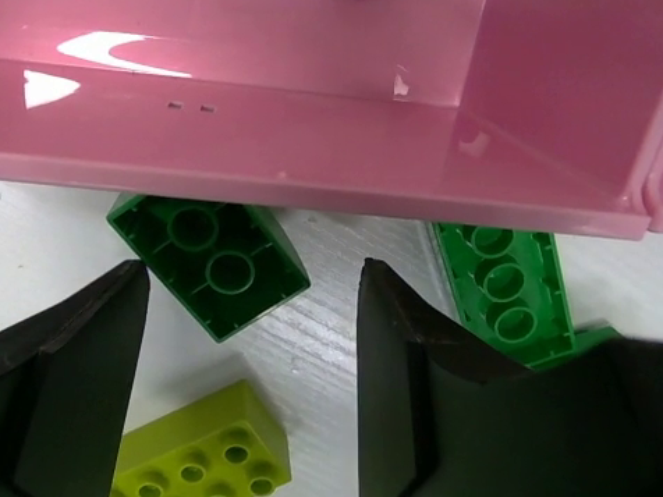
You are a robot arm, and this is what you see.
how far to the yellow-green brick from the fingertips
=> 6.4 cm.
